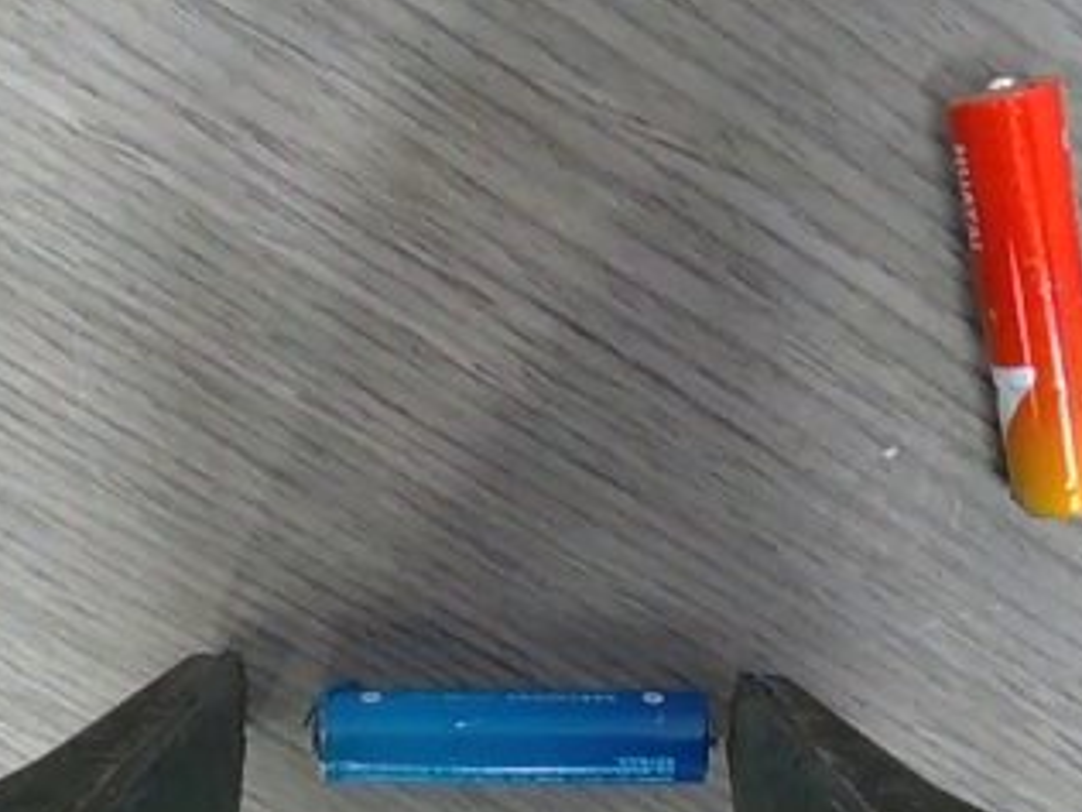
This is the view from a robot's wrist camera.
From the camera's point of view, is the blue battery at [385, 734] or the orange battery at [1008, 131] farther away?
blue battery
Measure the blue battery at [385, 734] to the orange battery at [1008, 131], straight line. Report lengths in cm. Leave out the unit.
8.6
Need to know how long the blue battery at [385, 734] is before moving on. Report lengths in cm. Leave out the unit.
4.3
